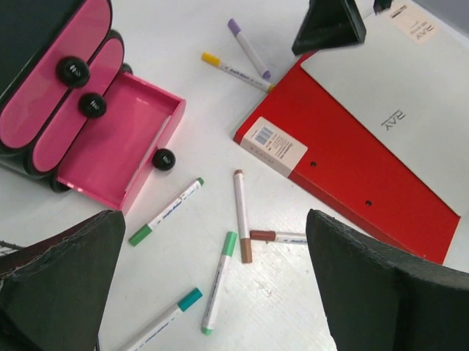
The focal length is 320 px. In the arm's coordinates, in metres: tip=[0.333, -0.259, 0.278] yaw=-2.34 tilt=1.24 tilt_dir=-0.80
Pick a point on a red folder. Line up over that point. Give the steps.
Red folder: pixel (348, 171)
Where the gripper would land: (197, 266)
Gap right in the image ≈ 0.198 m
Gap up in the image ≈ 0.123 m
Image right, in the arm's axes = (cos(yaw), sin(yaw)) = (cos(-2.34), sin(-2.34)) = (-0.696, -0.718)
Image up, in the arm's axes = (-sin(yaw), cos(yaw)) = (0.718, -0.696)
Move = gap right · image right + gap up · image up = 0.198 · (-0.696, -0.718) + 0.123 · (0.718, -0.696) = (-0.049, -0.228) m
Target = tip + move = (0.333, -0.259) + (-0.049, -0.228) = (0.284, -0.487) m
Length of the move = √((-0.049)² + (-0.228)²) = 0.233 m
Lined up already (within 0.02 m)? 0.233 ≥ 0.02, so no
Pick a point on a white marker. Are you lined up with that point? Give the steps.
White marker: pixel (208, 323)
Where the gripper would land: (197, 266)
Gap right in the image ≈ 0.014 m
Gap up in the image ≈ -0.065 m
Image right, in the arm's axes = (cos(yaw), sin(yaw)) = (cos(-2.34), sin(-2.34)) = (-0.696, -0.718)
Image up, in the arm's axes = (-sin(yaw), cos(yaw)) = (0.718, -0.696)
Move = gap right · image right + gap up · image up = 0.014 · (-0.696, -0.718) + (-0.065) · (0.718, -0.696) = (-0.056, 0.035) m
Target = tip + move = (0.333, -0.259) + (-0.056, 0.035) = (0.277, -0.224) m
Length of the move = √((-0.056)² + 0.035²) = 0.066 m
Lined up (within 0.02 m)? 0.066 ≥ 0.02, so no
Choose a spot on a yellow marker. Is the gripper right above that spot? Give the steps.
Yellow marker: pixel (208, 58)
Where the gripper would land: (197, 266)
Gap right in the image ≈ 0.009 m
Gap up in the image ≈ 0.312 m
Image right, in the arm's axes = (cos(yaw), sin(yaw)) = (cos(-2.34), sin(-2.34)) = (-0.696, -0.718)
Image up, in the arm's axes = (-sin(yaw), cos(yaw)) = (0.718, -0.696)
Move = gap right · image right + gap up · image up = 0.009 · (-0.696, -0.718) + 0.312 · (0.718, -0.696) = (0.218, -0.224) m
Target = tip + move = (0.333, -0.259) + (0.218, -0.224) = (0.551, -0.483) m
Length of the move = √(0.218² + (-0.224)²) = 0.313 m
Lined up (within 0.02 m)? 0.313 ≥ 0.02, so no
